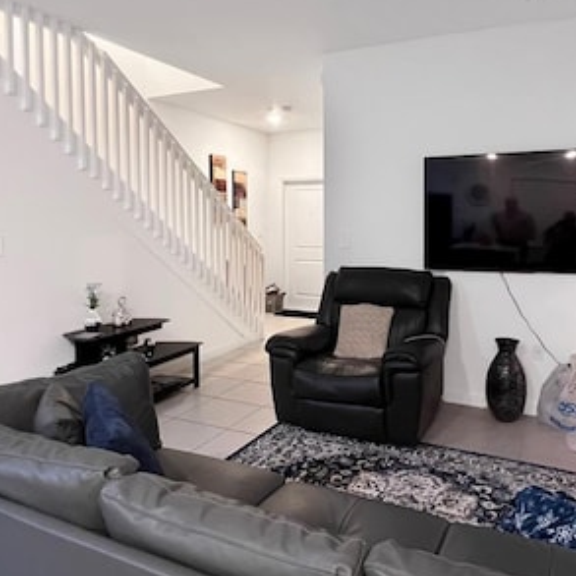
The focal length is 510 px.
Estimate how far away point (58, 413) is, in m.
1.548
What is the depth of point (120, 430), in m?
1.465
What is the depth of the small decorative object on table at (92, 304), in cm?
352.5
